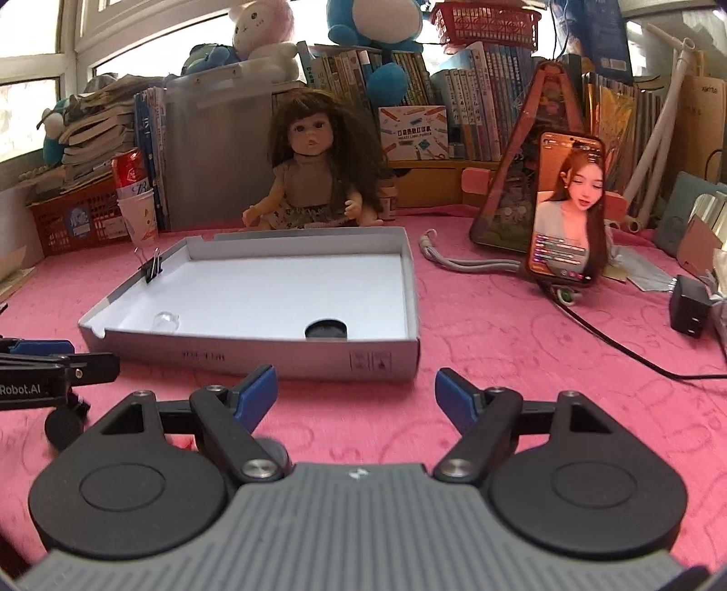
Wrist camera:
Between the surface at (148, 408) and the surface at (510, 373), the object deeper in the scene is the surface at (510, 373).
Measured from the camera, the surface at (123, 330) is 22.5 cm away.
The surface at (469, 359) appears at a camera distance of 24.0 cm.
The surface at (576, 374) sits 21.0 cm from the camera.
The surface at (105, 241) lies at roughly 59.5 cm from the camera.
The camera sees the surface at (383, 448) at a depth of 17.8 cm.
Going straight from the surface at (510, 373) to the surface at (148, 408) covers 22.4 cm.
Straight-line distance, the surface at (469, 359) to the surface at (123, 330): 27.5 cm.
